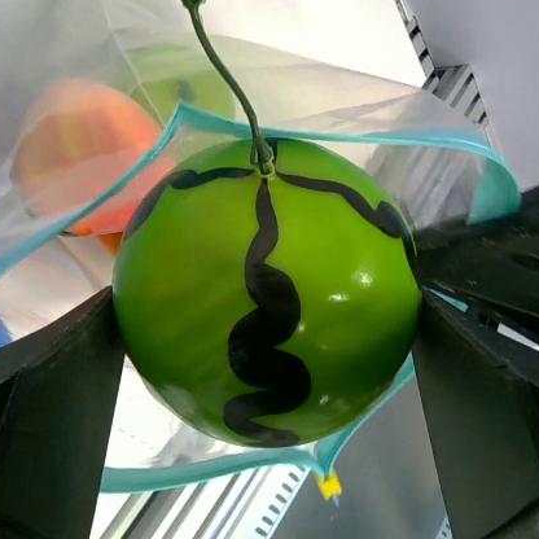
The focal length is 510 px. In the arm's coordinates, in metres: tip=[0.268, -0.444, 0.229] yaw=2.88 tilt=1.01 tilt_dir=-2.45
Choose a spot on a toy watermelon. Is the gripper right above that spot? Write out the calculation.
Toy watermelon: pixel (267, 306)
Spot straight below the gripper: (272, 298)
Offset right in the image ≈ -0.028 m
Offset up in the image ≈ 0.008 m
Image right, in the arm's axes = (cos(yaw), sin(yaw)) = (cos(2.88), sin(2.88)) = (-0.966, 0.259)
Image up, in the arm's axes = (-sin(yaw), cos(yaw)) = (-0.259, -0.966)
Move = offset right × image right + offset up × image up = -0.028 × (-0.966, 0.259) + 0.008 × (-0.259, -0.966) = (0.025, -0.015) m
Target = tip + move = (0.268, -0.444) + (0.025, -0.015) = (0.293, -0.459) m
Distance to move = √(0.025² + (-0.015)²) = 0.029 m
Lined up (within 0.02 m)? 0.029 ≥ 0.02, so no
